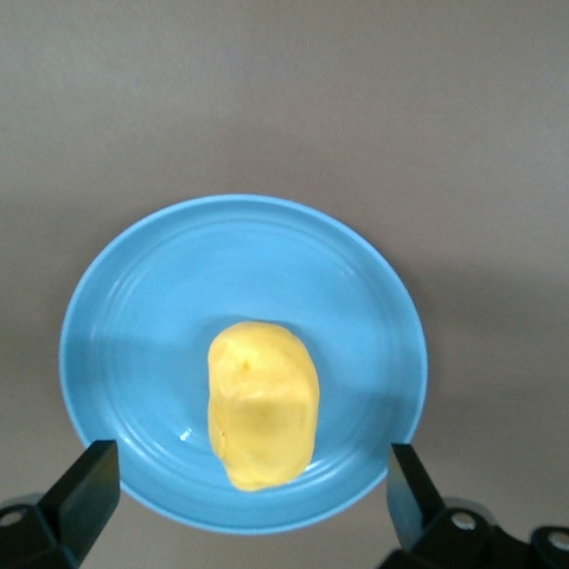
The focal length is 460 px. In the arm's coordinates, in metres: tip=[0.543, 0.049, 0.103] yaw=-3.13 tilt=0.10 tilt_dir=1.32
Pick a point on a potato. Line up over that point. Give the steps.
Potato: pixel (262, 372)
Spot straight below the gripper: (267, 380)
Error right in the image ≈ -0.003 m
Error up in the image ≈ 0.003 m
Image right, in the arm's axes = (cos(yaw), sin(yaw)) = (cos(-3.13), sin(-3.13)) = (-1.000, -0.012)
Image up, in the arm's axes = (-sin(yaw), cos(yaw)) = (0.012, -1.000)
Move = error right · image right + error up · image up = -0.003 · (-1.000, -0.012) + 0.003 · (0.012, -1.000) = (0.003, -0.003) m
Target = tip + move = (0.543, 0.049) + (0.003, -0.003) = (0.546, 0.046) m
Length of the move = √(0.003² + (-0.003)²) = 0.004 m
Lined up before moving (within 0.02 m)? 0.004 < 0.02, so yes
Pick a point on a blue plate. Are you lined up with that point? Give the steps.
Blue plate: pixel (209, 263)
Spot straight below the gripper: (267, 380)
Error right in the image ≈ -0.033 m
Error up in the image ≈ 0.052 m
Image right, in the arm's axes = (cos(yaw), sin(yaw)) = (cos(-3.13), sin(-3.13)) = (-1.000, -0.012)
Image up, in the arm's axes = (-sin(yaw), cos(yaw)) = (0.012, -1.000)
Move = error right · image right + error up · image up = -0.033 · (-1.000, -0.012) + 0.052 · (0.012, -1.000) = (0.034, -0.052) m
Target = tip + move = (0.543, 0.049) + (0.034, -0.052) = (0.577, -0.003) m
Length of the move = √(0.034² + (-0.052)²) = 0.062 m
Lined up (within 0.02 m)? 0.062 ≥ 0.02, so no
